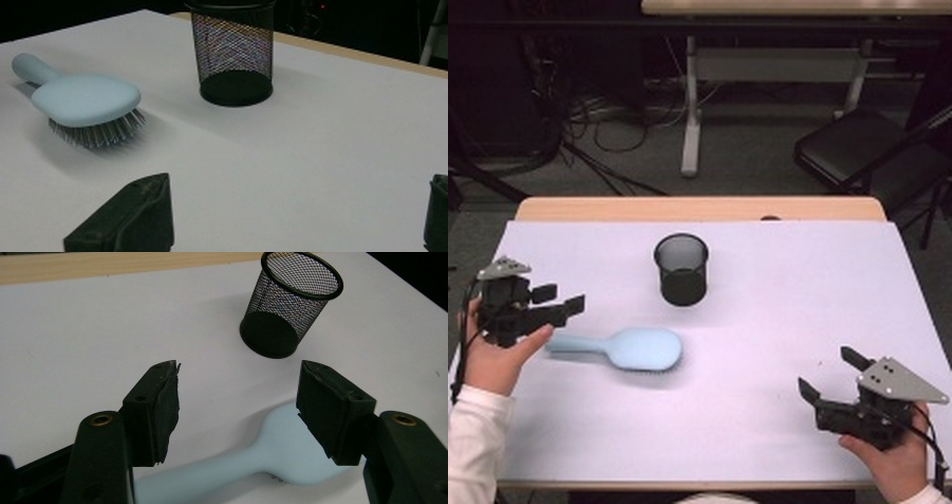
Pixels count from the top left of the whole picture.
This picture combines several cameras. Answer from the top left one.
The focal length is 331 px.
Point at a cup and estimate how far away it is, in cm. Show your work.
Position in the image: (234, 47)
Edges: (195, 47), (272, 47)
Span in the image = 272 - 195 = 77 px
Actual span ≈ 7.7 cm
Depth = focal length × actual span / span in the image = 331 × 7.7 / 77 = 33.1 cm
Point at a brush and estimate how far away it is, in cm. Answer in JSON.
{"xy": [85, 100], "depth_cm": 26.7}
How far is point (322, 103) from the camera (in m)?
0.36
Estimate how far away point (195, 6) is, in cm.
29.4
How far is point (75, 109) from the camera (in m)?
0.26
